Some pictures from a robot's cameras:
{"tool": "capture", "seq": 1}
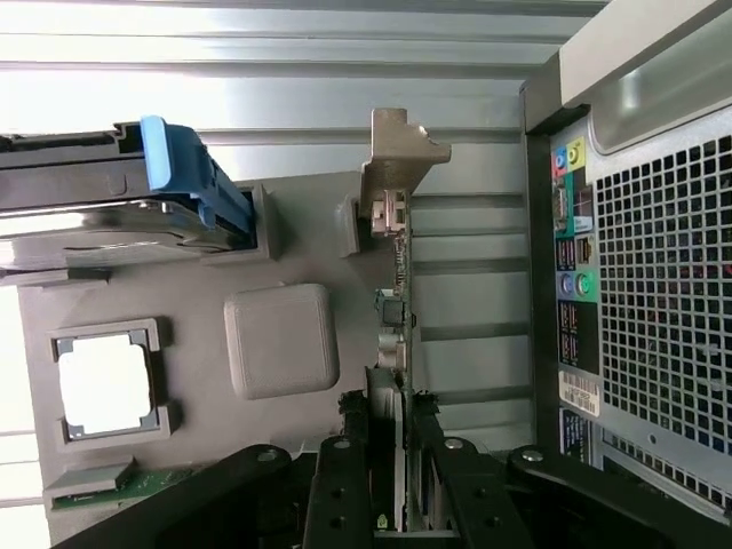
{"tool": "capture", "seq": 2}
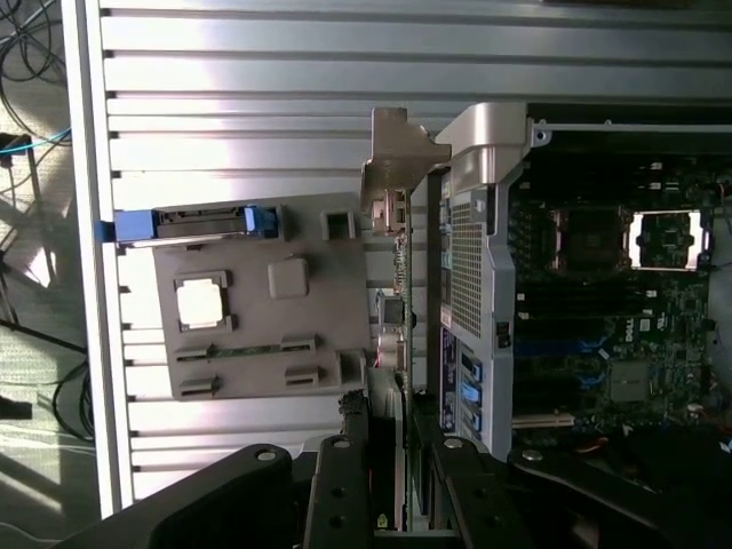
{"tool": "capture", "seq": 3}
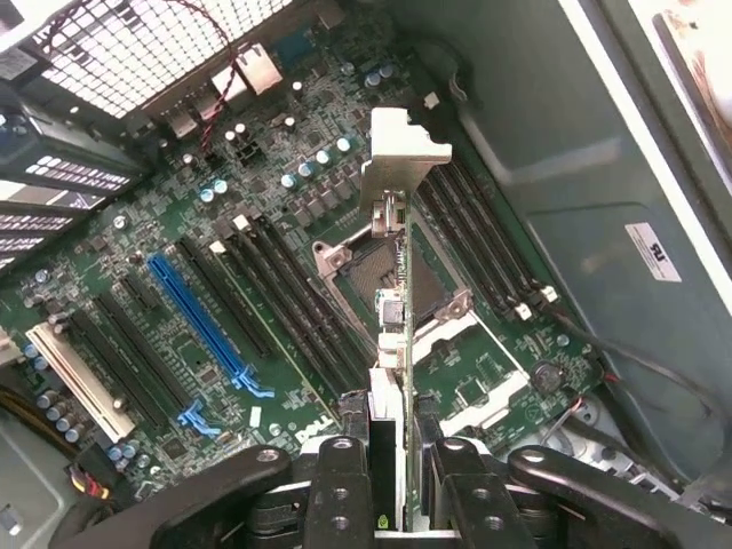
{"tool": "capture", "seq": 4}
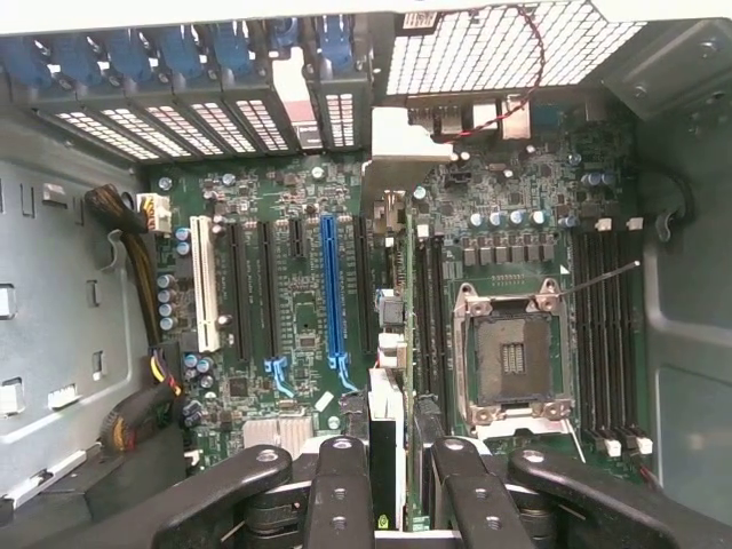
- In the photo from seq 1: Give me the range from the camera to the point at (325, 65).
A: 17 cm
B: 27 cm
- B
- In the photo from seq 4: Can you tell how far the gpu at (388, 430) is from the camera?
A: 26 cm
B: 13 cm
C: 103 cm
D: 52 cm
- B
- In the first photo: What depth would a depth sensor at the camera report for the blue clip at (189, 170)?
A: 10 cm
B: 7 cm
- A
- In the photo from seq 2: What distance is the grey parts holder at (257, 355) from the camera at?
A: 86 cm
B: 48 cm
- B
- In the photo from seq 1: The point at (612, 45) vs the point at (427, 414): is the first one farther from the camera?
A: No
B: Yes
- B
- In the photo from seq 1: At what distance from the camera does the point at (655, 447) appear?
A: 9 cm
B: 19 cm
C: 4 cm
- B
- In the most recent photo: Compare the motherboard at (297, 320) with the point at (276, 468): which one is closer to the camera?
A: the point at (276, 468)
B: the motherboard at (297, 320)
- A
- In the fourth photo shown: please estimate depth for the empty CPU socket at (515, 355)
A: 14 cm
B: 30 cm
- B
